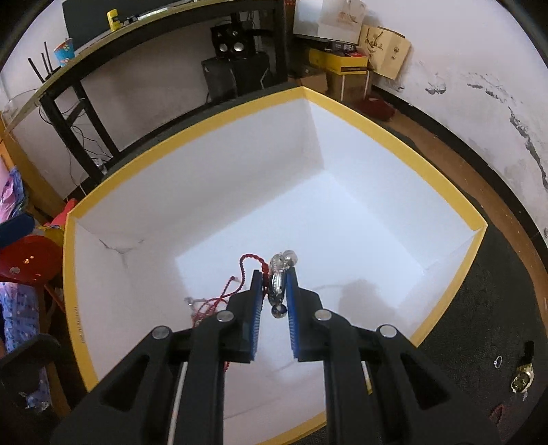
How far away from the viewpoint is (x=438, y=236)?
155mm

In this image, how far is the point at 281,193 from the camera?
26.5cm

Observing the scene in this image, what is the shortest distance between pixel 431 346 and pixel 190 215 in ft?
1.09

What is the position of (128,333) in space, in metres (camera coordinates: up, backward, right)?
(-0.110, -0.153, -0.149)

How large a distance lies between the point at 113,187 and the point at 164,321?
151mm

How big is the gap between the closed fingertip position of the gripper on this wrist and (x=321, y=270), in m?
0.09

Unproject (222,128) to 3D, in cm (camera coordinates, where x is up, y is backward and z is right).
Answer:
(9.9, -19.8, -5.5)

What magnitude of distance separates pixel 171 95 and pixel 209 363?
4.352ft

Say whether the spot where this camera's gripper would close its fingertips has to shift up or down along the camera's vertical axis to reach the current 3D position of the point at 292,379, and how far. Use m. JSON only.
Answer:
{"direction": "down", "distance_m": 0.106}

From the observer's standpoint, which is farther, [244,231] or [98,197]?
[244,231]

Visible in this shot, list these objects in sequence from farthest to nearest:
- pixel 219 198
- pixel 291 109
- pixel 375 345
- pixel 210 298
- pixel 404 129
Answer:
pixel 404 129 → pixel 219 198 → pixel 291 109 → pixel 210 298 → pixel 375 345

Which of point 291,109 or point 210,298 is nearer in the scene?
point 210,298

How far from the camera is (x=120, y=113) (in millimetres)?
817

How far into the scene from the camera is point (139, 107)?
87.2cm

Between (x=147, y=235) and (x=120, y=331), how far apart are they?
13.2cm

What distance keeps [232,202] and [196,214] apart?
50 millimetres

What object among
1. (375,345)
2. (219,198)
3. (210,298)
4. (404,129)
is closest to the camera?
(375,345)

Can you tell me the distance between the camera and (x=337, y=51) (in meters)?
0.79

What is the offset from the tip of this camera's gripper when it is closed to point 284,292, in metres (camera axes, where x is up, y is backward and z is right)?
(-0.001, 0.017, 0.004)

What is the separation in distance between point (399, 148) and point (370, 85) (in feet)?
4.41

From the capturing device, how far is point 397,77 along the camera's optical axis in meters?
1.00

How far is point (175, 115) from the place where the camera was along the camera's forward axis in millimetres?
1065

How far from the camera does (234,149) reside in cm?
22.8

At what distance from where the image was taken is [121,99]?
2.490 feet

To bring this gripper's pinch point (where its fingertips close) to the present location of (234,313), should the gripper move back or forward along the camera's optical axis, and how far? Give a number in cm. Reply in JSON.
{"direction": "back", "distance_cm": 4.3}

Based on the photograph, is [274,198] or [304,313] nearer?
[304,313]

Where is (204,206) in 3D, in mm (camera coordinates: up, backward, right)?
(23, -262, -92)
